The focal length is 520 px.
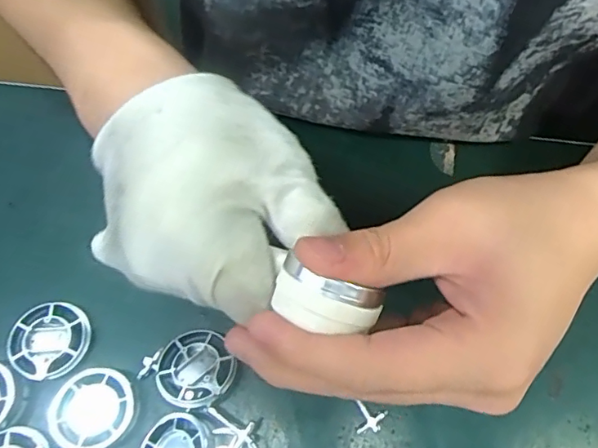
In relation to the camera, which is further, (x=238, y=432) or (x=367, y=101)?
(x=367, y=101)

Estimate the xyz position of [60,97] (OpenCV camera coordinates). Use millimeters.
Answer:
(-151, -82, 356)

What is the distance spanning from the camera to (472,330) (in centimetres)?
15.9

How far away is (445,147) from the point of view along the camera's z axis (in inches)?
12.79

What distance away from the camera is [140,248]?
194 mm

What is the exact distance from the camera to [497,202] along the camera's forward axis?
0.178m

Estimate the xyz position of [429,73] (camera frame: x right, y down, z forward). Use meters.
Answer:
(0.068, -0.078, 0.260)

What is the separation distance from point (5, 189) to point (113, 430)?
159mm

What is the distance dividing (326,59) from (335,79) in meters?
0.013

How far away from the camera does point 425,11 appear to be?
0.236 m

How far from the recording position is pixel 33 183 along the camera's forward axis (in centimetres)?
33.7

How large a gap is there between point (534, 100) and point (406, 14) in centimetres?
10.8

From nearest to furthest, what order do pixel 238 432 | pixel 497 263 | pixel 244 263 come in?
1. pixel 497 263
2. pixel 244 263
3. pixel 238 432

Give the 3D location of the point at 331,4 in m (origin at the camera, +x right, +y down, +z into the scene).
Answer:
(0.016, -0.105, 0.245)

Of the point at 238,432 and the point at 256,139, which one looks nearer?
the point at 256,139

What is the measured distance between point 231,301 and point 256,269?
0.046ft

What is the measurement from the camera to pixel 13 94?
14.27 inches

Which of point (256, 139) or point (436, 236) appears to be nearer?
point (436, 236)

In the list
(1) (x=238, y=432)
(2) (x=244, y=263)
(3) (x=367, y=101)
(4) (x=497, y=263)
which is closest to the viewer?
(4) (x=497, y=263)

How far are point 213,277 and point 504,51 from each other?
0.165m

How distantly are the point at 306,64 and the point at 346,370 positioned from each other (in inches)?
7.54

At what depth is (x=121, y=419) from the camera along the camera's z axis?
0.278 meters

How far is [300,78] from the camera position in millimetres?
305
